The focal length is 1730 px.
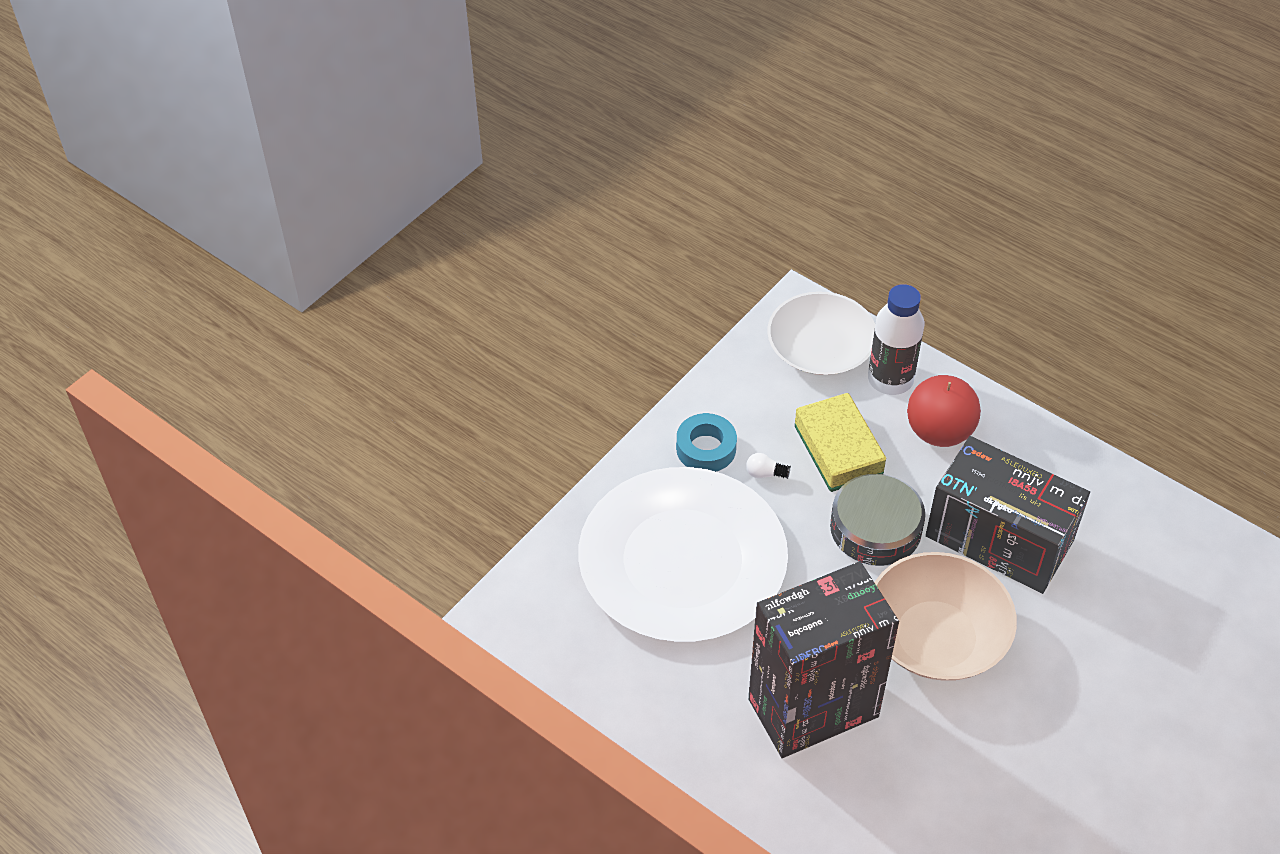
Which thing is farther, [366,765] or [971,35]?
[971,35]

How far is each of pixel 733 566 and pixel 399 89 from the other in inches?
60.63

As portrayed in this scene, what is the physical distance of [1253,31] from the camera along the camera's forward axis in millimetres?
3415

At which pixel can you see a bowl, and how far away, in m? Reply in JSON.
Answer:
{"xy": [821, 333], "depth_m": 1.761}

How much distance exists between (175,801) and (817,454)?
4.021 ft

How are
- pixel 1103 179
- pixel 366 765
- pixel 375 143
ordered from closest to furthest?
pixel 366 765 < pixel 375 143 < pixel 1103 179

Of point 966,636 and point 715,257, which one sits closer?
point 966,636

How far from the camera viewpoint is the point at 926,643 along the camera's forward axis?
1.537 m

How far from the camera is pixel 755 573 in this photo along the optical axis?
1.576 m

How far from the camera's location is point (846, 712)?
1459mm

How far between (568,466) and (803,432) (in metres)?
1.135

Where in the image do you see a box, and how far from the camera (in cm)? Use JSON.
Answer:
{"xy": [1006, 513], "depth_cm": 153.1}

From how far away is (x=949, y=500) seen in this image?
1.552 metres

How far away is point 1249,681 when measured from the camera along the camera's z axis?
1.516 meters

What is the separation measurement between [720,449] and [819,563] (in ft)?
0.486

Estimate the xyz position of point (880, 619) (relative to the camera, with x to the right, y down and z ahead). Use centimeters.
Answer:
(19.0, 15.2, 137.2)

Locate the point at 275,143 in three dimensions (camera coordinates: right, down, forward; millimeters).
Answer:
(-565, -440, 2691)

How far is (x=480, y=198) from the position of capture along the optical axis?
3.143 metres

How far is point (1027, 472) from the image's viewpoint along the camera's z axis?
1558 mm
